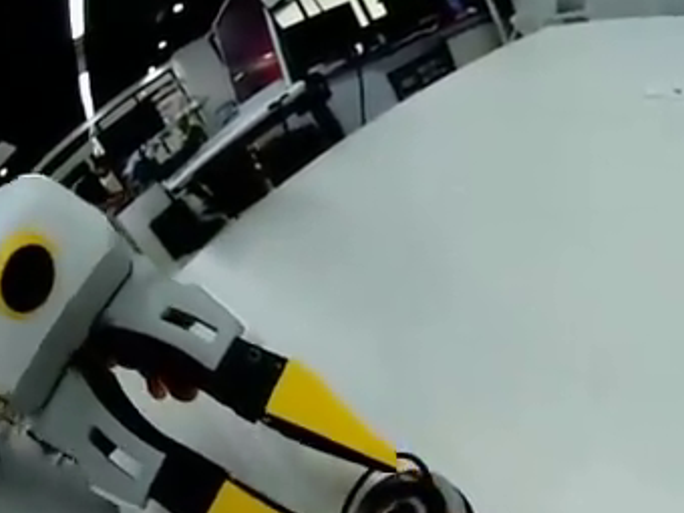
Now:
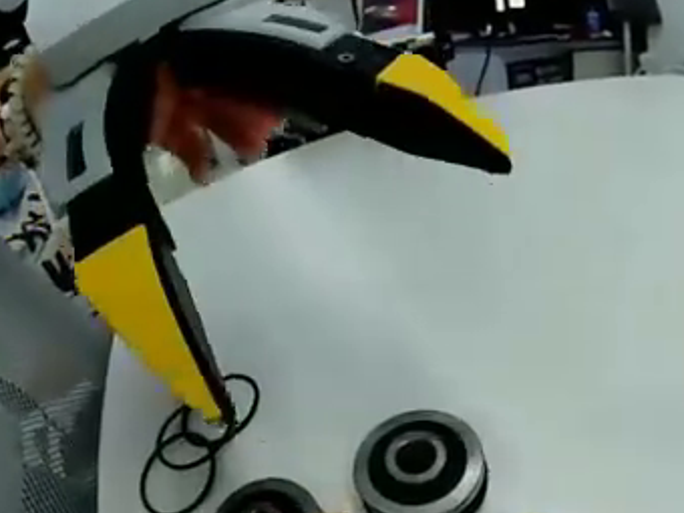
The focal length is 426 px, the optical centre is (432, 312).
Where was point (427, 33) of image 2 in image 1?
[297, 82]
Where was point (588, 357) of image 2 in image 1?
[532, 359]
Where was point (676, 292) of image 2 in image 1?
[601, 260]
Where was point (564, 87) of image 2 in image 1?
[444, 83]
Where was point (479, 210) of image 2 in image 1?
[394, 246]
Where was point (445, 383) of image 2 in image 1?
[410, 433]
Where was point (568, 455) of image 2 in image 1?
[540, 463]
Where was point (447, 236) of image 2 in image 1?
[372, 284]
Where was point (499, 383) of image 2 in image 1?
[458, 415]
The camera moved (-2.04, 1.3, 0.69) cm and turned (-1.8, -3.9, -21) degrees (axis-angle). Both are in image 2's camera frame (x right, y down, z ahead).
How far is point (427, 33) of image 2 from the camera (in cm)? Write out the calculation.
Match in image 1: (297, 82)
Lens distortion: too large to triangulate
Estimated depth ≈ 55.3 cm
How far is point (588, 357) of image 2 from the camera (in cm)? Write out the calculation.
Match in image 1: (532, 359)
Lens distortion: too large to triangulate
Estimated depth ≈ 17.7 cm
